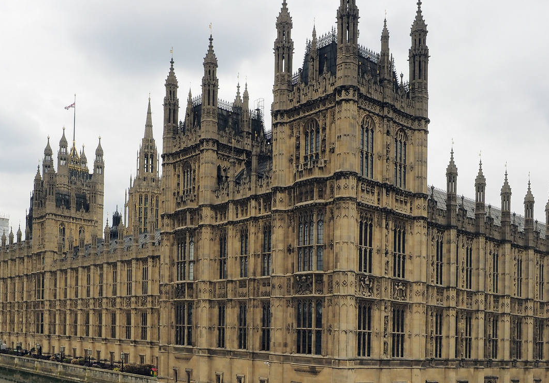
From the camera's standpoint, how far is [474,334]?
55156 mm

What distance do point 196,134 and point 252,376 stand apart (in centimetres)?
2195

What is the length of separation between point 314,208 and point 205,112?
16.5 metres

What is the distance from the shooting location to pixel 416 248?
48.8m

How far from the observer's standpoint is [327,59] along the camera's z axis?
49.2 meters

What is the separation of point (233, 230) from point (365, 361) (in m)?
16.2

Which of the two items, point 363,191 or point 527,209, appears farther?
point 527,209

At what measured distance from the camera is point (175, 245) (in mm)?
60036

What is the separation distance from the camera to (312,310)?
149 ft

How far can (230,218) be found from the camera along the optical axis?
5447 cm

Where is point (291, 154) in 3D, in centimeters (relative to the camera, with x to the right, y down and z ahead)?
(124, -274, 4953)

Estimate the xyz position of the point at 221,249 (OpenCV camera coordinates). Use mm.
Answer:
(-4497, 4929, 55782)

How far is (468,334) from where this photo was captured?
5507cm

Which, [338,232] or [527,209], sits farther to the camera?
[527,209]

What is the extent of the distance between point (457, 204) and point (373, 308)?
1556cm

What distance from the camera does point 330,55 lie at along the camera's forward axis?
161 feet

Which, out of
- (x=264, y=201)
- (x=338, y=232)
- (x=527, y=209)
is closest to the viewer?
(x=338, y=232)

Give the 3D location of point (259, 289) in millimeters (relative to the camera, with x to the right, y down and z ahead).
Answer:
(-1139, 7560, 50757)

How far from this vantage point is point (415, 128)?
5052cm

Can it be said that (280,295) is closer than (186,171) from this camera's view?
Yes

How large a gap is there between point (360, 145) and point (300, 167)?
4.83 meters

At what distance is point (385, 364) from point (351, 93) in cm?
1863

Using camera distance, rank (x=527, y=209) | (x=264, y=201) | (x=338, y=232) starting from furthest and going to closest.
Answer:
(x=527, y=209)
(x=264, y=201)
(x=338, y=232)
